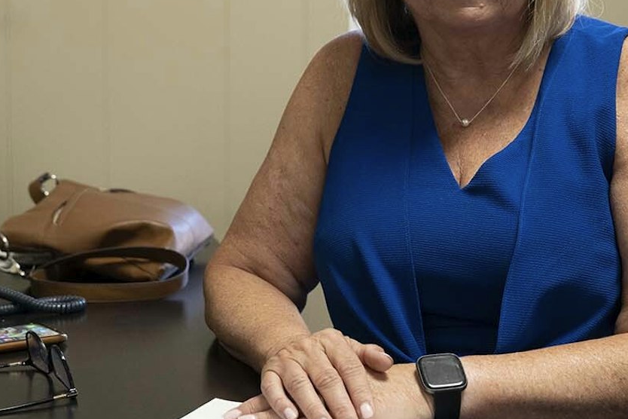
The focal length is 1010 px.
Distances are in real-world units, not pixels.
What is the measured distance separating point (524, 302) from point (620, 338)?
12cm

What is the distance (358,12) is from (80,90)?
34.7 inches

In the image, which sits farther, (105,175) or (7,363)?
(105,175)

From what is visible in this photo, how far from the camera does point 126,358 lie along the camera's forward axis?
3.85 ft

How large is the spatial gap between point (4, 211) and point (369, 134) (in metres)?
1.08

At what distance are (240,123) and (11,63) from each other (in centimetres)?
51

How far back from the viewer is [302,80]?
1507 mm

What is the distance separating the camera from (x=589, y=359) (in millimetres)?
1101

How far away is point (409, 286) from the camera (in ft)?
4.16

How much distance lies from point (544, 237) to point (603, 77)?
0.24 metres

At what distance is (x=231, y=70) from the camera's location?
2232 millimetres

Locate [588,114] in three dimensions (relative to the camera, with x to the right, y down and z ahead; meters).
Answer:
(0.34, -0.12, 1.27)

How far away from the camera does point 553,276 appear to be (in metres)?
1.20

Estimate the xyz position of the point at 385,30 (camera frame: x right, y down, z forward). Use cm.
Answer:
(11, -27, 149)

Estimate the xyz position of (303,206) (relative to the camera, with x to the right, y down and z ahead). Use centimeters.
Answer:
(-1, 0, 141)

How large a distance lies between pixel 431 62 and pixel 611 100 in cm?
28

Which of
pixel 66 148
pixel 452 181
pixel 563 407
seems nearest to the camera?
pixel 563 407

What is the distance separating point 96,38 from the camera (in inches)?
85.1

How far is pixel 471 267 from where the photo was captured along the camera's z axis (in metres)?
1.24

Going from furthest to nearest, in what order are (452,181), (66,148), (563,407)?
1. (66,148)
2. (452,181)
3. (563,407)

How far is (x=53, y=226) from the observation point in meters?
1.74

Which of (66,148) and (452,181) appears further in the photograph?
(66,148)

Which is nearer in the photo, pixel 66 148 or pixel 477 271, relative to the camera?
pixel 477 271
